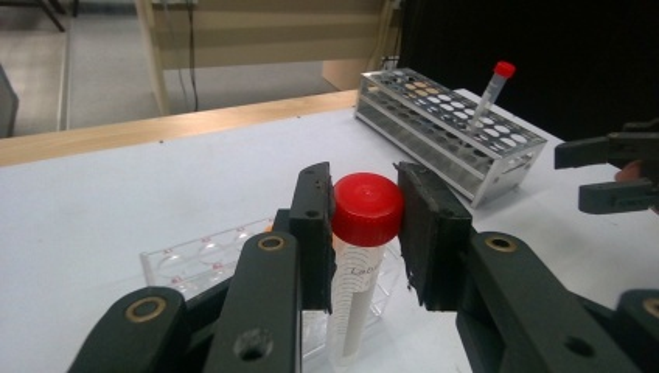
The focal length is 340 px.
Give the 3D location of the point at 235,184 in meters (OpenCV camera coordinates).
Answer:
(-0.107, -0.003, 0.384)

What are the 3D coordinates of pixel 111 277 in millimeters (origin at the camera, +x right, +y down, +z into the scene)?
(-178, 74, 272)

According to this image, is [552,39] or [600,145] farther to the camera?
[552,39]

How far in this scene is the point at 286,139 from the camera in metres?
0.47

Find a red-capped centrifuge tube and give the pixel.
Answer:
(358, 264)

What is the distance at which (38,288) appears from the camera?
258 millimetres

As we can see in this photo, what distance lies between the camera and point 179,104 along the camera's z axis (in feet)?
5.68

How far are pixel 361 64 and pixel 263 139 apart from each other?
1734 mm

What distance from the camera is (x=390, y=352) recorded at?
254mm

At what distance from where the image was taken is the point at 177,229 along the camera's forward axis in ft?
1.05

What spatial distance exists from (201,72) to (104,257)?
7.523ft

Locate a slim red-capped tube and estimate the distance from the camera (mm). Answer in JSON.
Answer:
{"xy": [488, 97], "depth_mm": 426}

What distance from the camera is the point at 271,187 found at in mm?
387

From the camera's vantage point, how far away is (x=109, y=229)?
0.31 m

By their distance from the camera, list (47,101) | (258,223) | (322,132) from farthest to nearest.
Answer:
(47,101) > (322,132) > (258,223)

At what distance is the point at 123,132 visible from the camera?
46.8cm

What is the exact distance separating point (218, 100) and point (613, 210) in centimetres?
203.7

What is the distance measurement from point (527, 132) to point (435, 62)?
1.14 metres

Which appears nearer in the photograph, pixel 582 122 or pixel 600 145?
pixel 600 145
